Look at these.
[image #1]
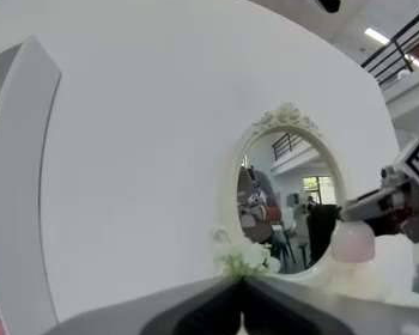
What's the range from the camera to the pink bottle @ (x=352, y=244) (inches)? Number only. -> 8.2
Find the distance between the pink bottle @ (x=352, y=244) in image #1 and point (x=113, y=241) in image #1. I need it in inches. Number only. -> 26.9
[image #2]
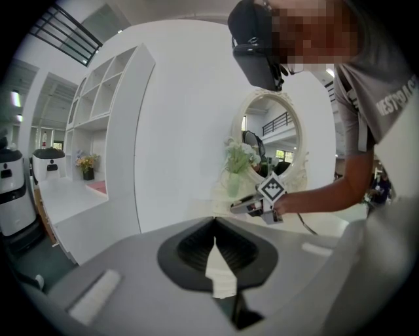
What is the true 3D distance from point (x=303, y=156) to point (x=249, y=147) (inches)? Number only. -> 19.7
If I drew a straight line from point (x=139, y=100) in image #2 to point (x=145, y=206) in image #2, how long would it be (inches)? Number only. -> 33.4
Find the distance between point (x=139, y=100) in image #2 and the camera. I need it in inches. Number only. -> 22.2
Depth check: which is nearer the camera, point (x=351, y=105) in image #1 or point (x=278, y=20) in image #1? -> point (x=351, y=105) in image #1
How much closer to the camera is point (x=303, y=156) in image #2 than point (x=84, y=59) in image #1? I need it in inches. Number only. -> 5.4
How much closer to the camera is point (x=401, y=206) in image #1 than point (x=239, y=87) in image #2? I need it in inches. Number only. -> 16.7
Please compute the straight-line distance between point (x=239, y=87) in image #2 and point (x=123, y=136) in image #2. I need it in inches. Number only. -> 34.4
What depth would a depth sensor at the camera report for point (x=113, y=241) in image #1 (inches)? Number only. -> 22.6
